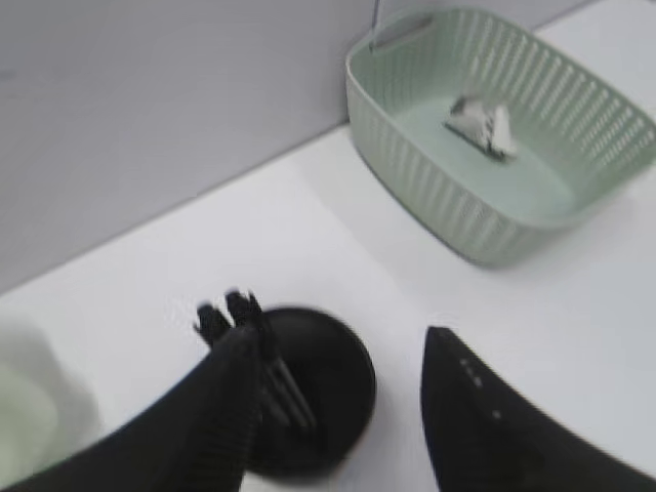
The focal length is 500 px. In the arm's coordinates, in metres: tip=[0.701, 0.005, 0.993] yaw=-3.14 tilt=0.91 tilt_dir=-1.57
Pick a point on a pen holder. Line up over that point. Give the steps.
Pen holder: pixel (309, 390)
Spot straight below the gripper: (331, 452)
Gap right in the picture ≈ -0.011 m
Gap up in the picture ≈ 0.028 m
Picture right, in the arm's axes = (cos(yaw), sin(yaw)) = (cos(-3.14), sin(-3.14)) = (-1.000, -0.002)
Picture up, in the arm's axes = (-sin(yaw), cos(yaw)) = (0.002, -1.000)
Move = gap right × picture right + gap up × picture up = -0.011 × (-1.000, -0.002) + 0.028 × (0.002, -1.000) = (0.011, -0.028) m
New position = tip + move = (0.701, 0.005) + (0.011, -0.028) = (0.712, -0.023) m
Length of the move = √(0.011² + (-0.028)²) = 0.030 m
Lined up to begin with (within 0.02 m)? 0.030 ≥ 0.02, so no
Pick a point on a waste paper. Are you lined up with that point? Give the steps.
Waste paper: pixel (482, 123)
Spot straight below the gripper: (331, 452)
Gap right in the picture ≈ 0.129 m
Gap up in the picture ≈ 0.272 m
Picture right, in the arm's axes = (cos(yaw), sin(yaw)) = (cos(-3.14), sin(-3.14)) = (-1.000, -0.002)
Picture up, in the arm's axes = (-sin(yaw), cos(yaw)) = (0.002, -1.000)
Move = gap right × picture right + gap up × picture up = 0.129 × (-1.000, -0.002) + 0.272 × (0.002, -1.000) = (-0.128, -0.272) m
New position = tip + move = (0.701, 0.005) + (-0.128, -0.272) = (0.573, -0.267) m
Length of the move = √((-0.128)² + (-0.272)²) = 0.301 m
Lined up (within 0.02 m)? 0.301 ≥ 0.02, so no
